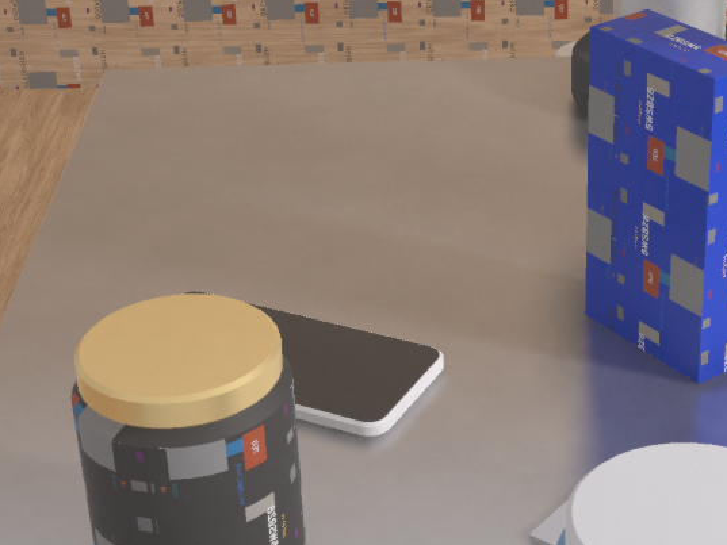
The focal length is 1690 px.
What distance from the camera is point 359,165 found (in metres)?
1.063

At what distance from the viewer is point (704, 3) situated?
42.05 inches

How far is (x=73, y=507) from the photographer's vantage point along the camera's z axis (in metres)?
0.768

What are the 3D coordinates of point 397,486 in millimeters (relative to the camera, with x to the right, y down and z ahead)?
(15, 97, 769)

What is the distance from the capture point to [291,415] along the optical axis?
68.9 centimetres

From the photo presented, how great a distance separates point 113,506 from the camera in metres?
0.678

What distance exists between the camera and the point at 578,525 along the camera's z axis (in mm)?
532

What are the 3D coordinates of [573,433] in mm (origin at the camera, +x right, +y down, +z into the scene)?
(99, 76, 797)

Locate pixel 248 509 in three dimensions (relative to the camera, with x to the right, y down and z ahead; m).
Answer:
(-0.046, 0.094, 0.677)

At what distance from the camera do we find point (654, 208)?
2.666 ft

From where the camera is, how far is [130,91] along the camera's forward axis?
46.58 inches

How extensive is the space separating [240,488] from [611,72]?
11.11 inches

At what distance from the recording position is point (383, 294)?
3.021 ft

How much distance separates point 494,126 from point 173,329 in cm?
46.0
